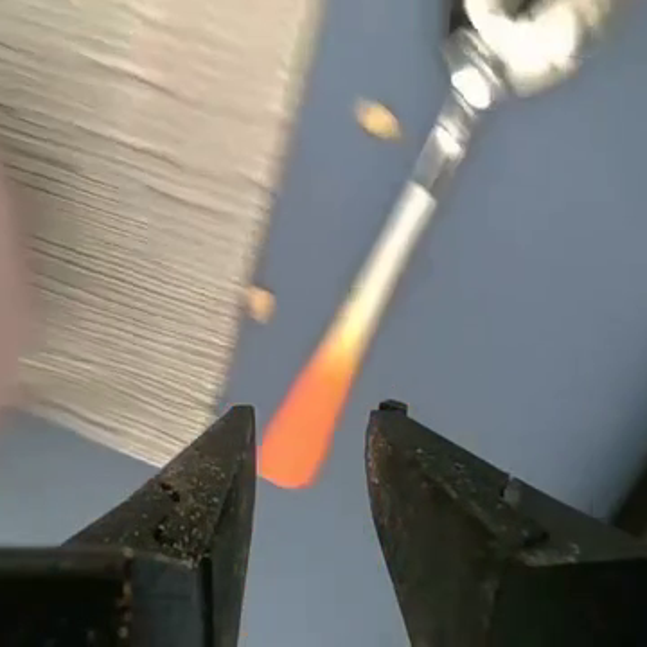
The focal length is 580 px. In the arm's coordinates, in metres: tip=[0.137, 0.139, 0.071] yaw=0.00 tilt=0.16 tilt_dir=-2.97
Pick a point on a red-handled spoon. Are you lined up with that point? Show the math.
Red-handled spoon: at (394, 270)
Where the gripper would land: (324, 296)
Gap right in the image: about 0.020 m
Gap up in the image: about 0.009 m
Image right, in the arm's axes = (cos(yaw), sin(yaw)) = (cos(0.00), sin(0.00)) = (1.000, 0.000)
Image up, in the arm's axes = (-sin(yaw), cos(yaw)) = (0.000, 1.000)
Move = gap right * image right + gap up * image up = 0.020 * (1.000, 0.000) + 0.009 * (0.000, 1.000) = (0.020, 0.009) m
Goal = tip + move = (0.137, 0.139) + (0.020, 0.009) = (0.157, 0.148) m
Length of the move = sqrt(0.020^2 + 0.009^2) = 0.022 m
Lined up (within 0.02 m)? 0.022 >= 0.02, so no
